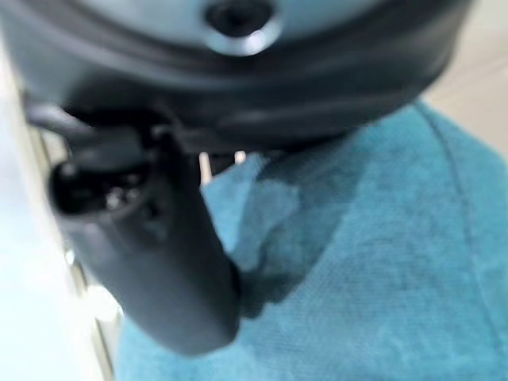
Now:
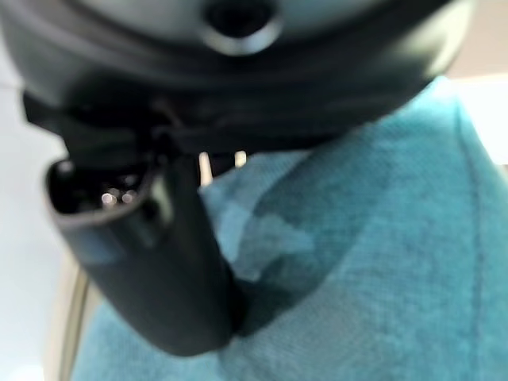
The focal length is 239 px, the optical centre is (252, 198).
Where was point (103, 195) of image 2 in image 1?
moved
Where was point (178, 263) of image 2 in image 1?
on the gripper
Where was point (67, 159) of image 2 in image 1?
on the gripper
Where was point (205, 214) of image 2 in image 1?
on the gripper
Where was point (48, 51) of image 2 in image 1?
on the gripper
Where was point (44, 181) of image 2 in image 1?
on the gripper
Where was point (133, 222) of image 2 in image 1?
on the gripper
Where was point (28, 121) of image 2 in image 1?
on the gripper
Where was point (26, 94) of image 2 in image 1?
on the gripper
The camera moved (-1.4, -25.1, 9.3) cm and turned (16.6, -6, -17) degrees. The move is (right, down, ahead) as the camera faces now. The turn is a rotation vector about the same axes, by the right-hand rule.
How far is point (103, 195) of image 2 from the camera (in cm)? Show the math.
Match in image 1: it moved, so can't triangulate
Estimated depth ≈ 6.6 cm
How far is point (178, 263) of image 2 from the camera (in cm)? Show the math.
Match in image 1: it moves with the camera, so can't triangulate
Estimated depth ≈ 7.2 cm
